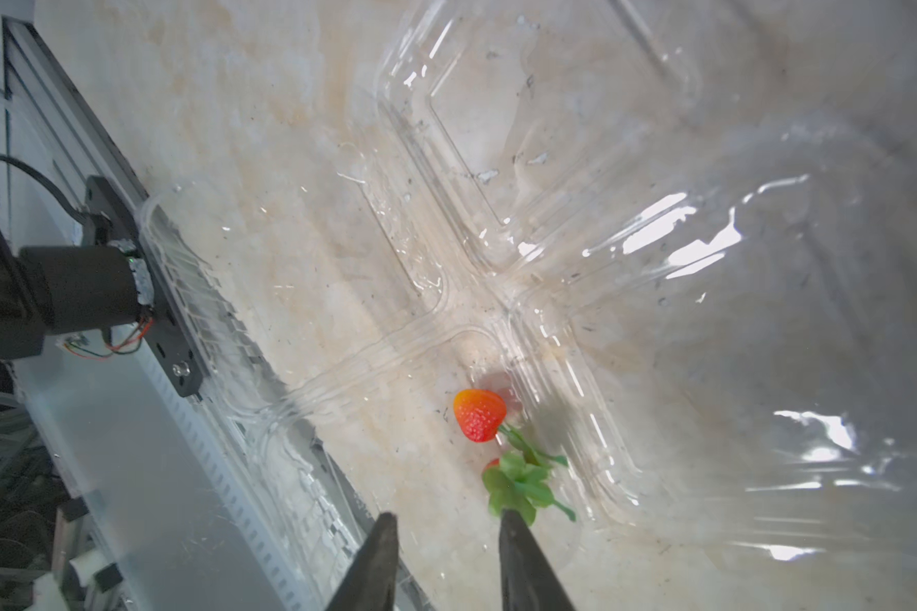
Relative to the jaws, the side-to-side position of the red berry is 1.1 cm right.
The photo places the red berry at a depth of 14.8 cm.
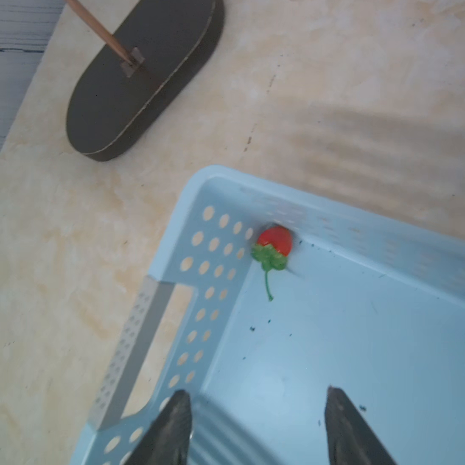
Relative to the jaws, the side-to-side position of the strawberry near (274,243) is 0.8 cm right.
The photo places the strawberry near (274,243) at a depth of 19.6 cm.
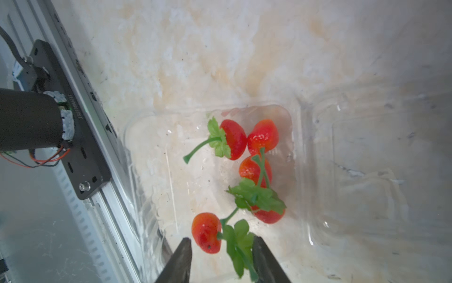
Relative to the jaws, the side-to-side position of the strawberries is 0.7 cm right.
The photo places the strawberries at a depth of 11.3 cm.
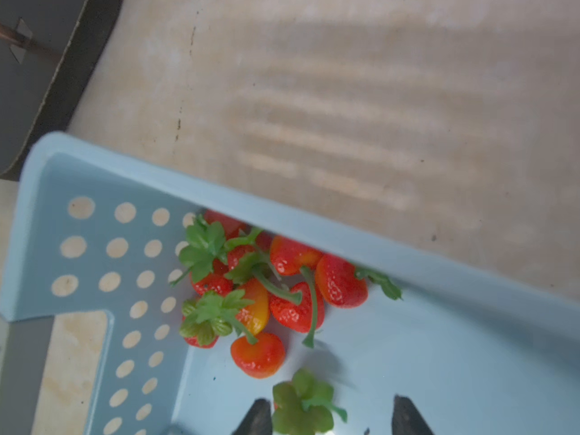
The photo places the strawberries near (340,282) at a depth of 12.7 cm.
